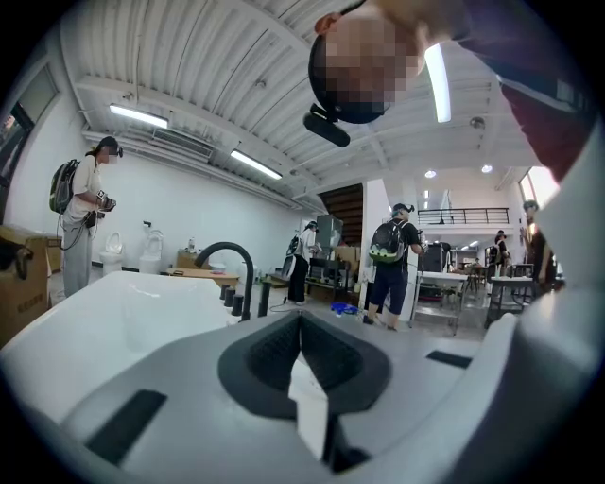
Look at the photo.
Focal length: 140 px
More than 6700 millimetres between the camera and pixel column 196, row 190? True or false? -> False.
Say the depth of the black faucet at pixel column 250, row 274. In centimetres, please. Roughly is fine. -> Roughly 48 centimetres.
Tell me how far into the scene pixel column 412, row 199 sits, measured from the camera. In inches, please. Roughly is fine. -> Roughly 79 inches.
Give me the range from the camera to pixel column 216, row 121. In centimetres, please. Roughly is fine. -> Roughly 164 centimetres.
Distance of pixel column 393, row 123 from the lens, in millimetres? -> Roughly 1501 millimetres.
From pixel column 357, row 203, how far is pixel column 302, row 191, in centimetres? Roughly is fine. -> Roughly 159 centimetres.
